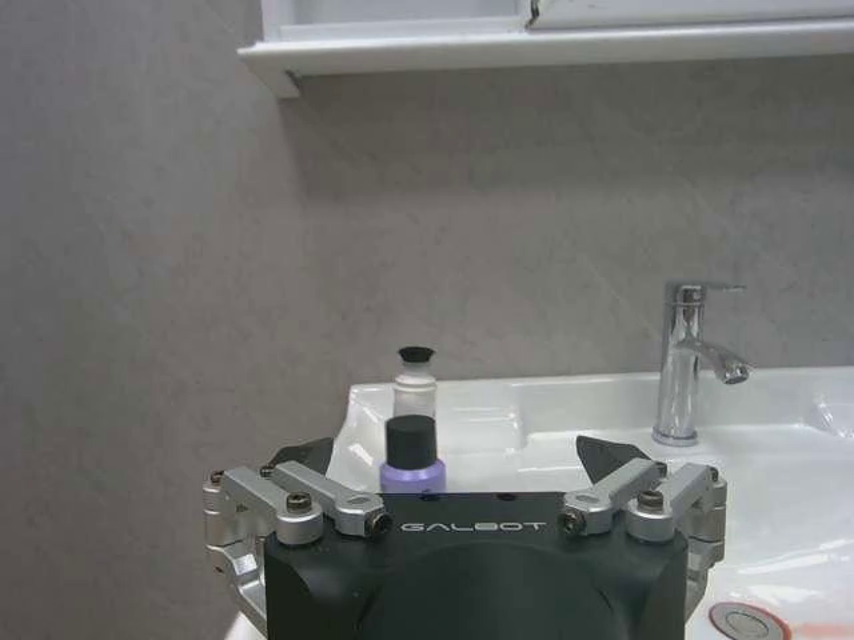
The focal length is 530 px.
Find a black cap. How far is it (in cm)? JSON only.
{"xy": [410, 434], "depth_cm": 33.9}
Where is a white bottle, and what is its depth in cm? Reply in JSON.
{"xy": [414, 383], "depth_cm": 45.9}
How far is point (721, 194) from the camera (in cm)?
65.3
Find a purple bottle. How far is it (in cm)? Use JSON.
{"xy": [414, 470], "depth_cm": 33.7}
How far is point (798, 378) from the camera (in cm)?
66.1
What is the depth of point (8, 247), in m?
0.670
